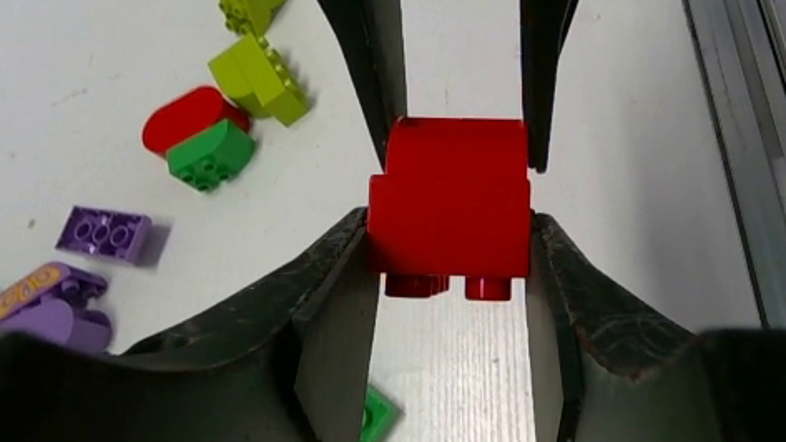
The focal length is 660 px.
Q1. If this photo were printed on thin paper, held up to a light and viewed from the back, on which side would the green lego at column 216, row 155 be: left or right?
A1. right

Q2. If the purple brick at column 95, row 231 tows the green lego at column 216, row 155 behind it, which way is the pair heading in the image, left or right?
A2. left

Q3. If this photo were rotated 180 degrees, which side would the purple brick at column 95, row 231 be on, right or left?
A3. right

